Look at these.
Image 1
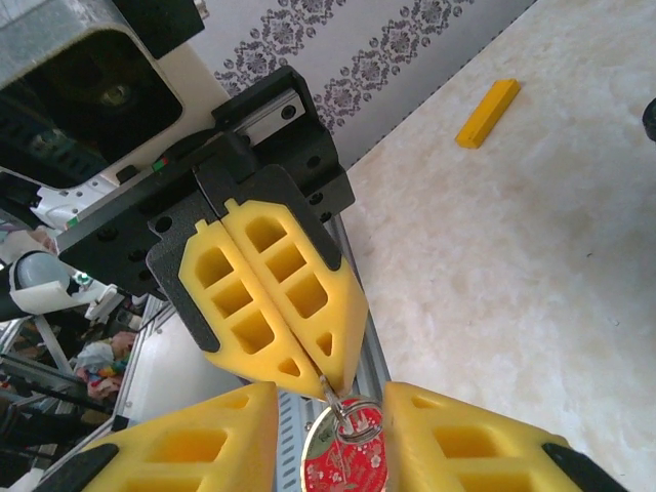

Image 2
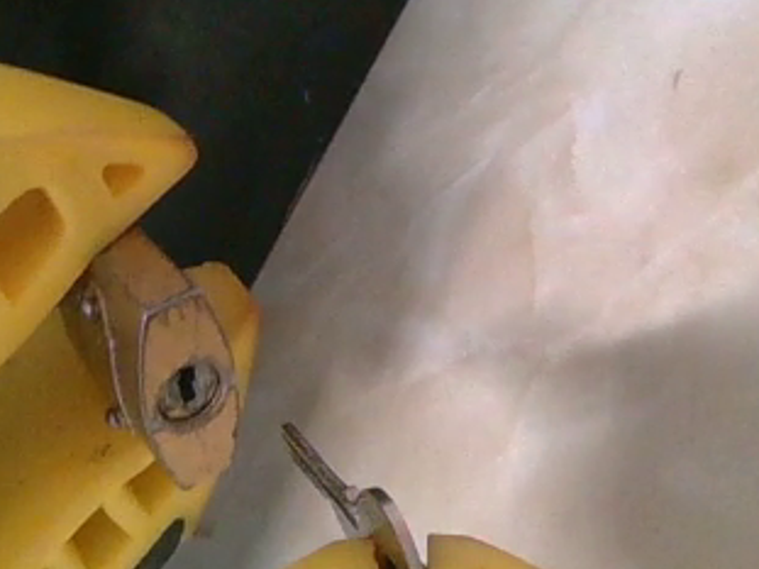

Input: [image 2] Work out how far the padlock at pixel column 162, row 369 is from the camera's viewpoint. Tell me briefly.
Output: Estimated at 0.113 meters.
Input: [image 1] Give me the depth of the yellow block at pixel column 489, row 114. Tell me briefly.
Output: Roughly 0.457 meters.
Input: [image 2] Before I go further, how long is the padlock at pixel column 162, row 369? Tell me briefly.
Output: I'd guess 0.033 meters.
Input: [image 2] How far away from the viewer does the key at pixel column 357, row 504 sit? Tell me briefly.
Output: It's roughly 0.096 meters from the lens.
